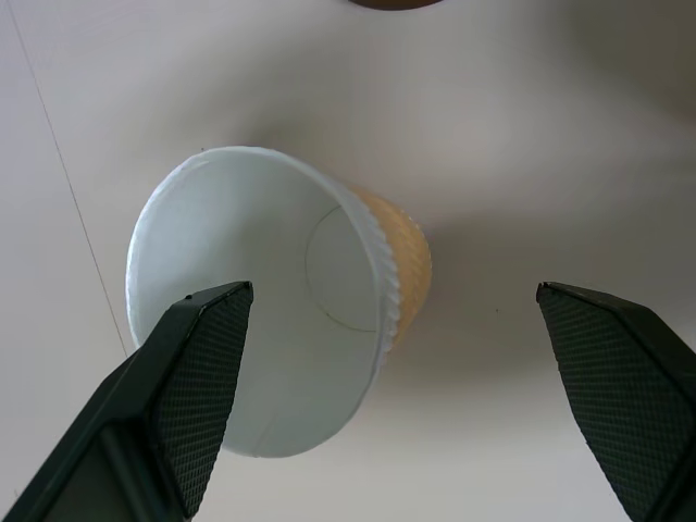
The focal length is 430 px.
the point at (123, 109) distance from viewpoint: 22.9 cm
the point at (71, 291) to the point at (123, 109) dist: 12.2 cm
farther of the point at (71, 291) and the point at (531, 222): the point at (71, 291)
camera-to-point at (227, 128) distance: 20.1 cm
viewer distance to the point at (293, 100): 18.6 cm
